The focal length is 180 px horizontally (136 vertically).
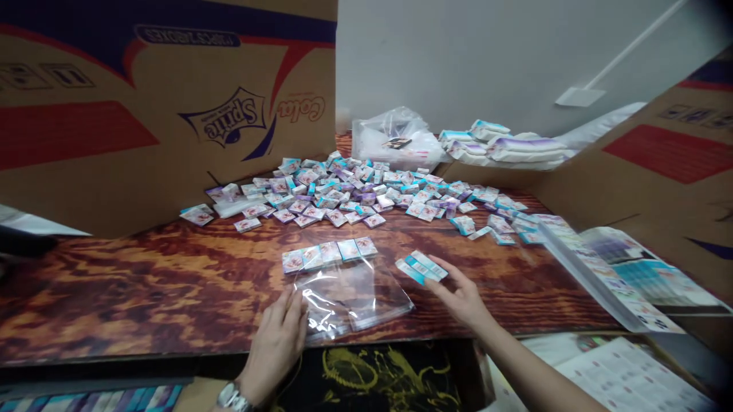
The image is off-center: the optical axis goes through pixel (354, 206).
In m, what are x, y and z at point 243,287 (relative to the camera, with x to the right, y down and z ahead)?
(-0.242, 0.233, 0.391)

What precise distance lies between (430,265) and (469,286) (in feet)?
0.23

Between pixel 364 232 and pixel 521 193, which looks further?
pixel 521 193

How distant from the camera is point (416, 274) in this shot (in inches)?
12.07

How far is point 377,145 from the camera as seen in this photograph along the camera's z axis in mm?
679

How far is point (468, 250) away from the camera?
502 mm

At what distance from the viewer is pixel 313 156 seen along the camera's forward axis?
618 millimetres

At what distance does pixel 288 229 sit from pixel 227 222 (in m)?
0.18

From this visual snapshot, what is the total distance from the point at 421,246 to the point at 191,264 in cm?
57.8

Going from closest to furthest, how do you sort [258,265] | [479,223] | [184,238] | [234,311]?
[234,311], [258,265], [184,238], [479,223]

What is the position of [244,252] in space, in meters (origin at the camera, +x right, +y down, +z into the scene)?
(-0.275, 0.153, 0.449)

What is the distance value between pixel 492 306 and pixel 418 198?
15.52 inches

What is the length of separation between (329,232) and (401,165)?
16.63 inches

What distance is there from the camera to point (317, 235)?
0.50 meters

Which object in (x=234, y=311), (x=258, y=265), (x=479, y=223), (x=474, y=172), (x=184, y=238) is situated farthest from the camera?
(x=474, y=172)

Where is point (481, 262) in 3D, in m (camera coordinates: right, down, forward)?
(0.339, 0.198, 0.478)

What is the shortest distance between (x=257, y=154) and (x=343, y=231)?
1.226ft

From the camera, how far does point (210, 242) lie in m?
0.47

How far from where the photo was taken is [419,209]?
0.57 meters

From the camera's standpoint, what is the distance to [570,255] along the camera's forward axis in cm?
49.1

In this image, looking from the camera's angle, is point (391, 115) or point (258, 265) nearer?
point (258, 265)

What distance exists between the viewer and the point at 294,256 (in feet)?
1.29

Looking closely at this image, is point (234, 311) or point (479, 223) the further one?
point (479, 223)
